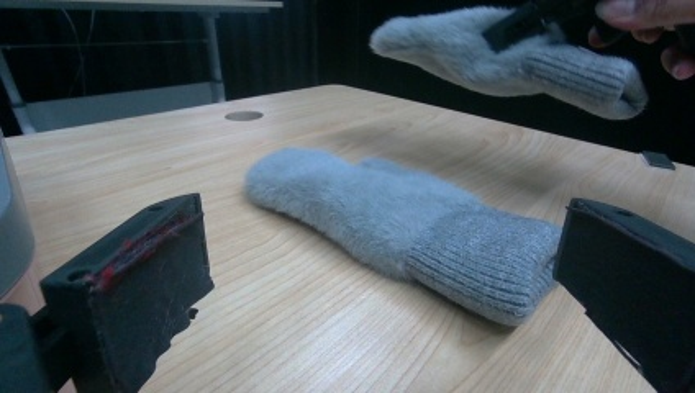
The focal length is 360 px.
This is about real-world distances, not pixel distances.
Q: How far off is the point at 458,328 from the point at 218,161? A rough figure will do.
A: 26cm
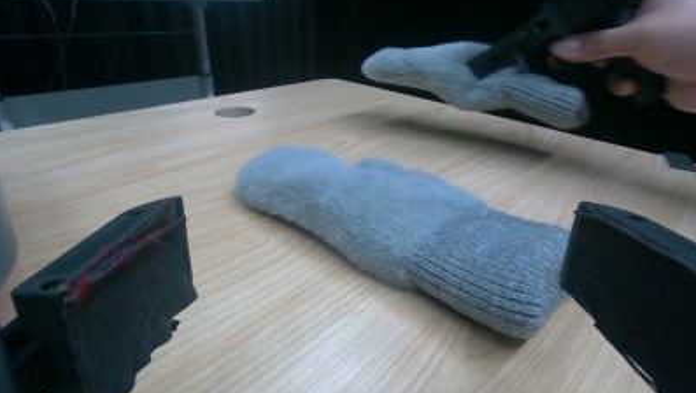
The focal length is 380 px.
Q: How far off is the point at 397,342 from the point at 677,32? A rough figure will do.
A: 28cm
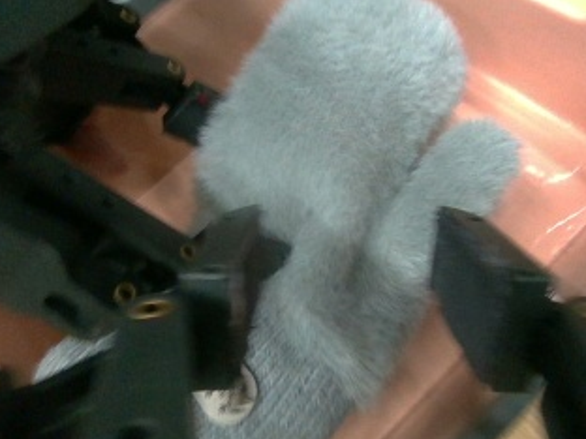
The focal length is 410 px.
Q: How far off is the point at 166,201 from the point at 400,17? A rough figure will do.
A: 14cm
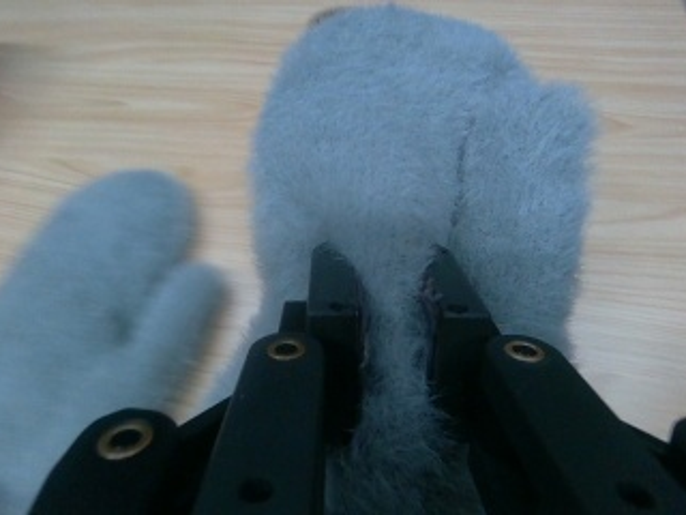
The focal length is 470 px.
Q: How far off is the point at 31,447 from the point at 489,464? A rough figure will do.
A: 17cm
